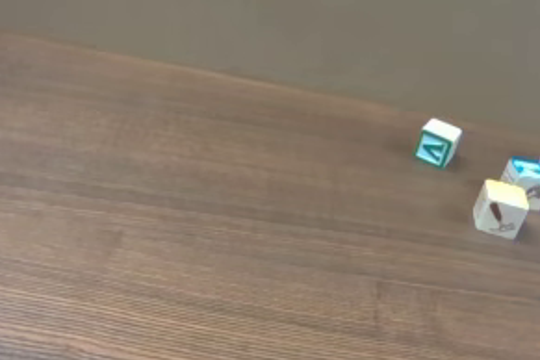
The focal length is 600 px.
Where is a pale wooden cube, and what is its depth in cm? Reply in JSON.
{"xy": [500, 210], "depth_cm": 44.9}
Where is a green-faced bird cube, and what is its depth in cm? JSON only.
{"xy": [442, 132], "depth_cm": 52.8}
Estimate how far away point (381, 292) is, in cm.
37.8
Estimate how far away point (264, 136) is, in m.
0.527
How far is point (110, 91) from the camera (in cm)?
54.3
